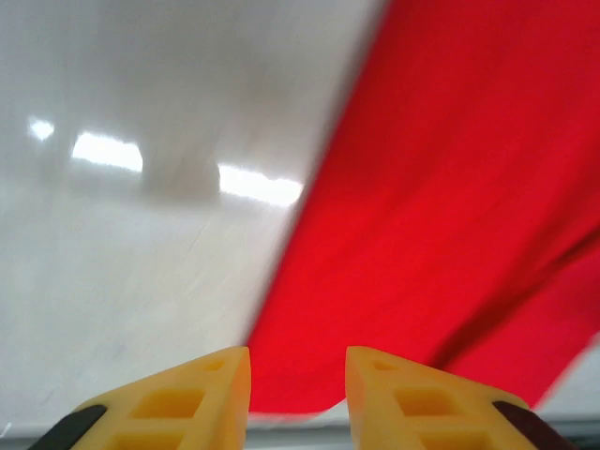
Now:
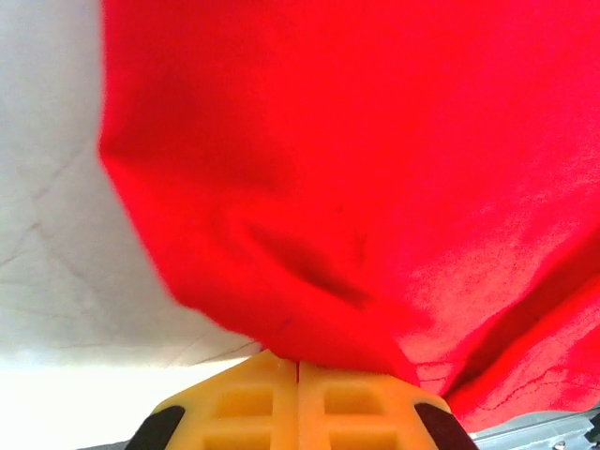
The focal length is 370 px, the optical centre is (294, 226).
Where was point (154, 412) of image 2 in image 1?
on the gripper
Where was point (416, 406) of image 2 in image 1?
on the gripper
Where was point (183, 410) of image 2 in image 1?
on the gripper
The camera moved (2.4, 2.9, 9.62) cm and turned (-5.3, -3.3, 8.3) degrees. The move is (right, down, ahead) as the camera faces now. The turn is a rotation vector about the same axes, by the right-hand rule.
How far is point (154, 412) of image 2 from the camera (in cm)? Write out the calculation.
Same point in image 1: it moves with the camera, so can't triangulate
Depth by eye ≈ 6.2 cm
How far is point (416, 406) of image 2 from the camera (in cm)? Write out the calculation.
Same point in image 1: it moves with the camera, so can't triangulate
Depth by eye ≈ 6.2 cm
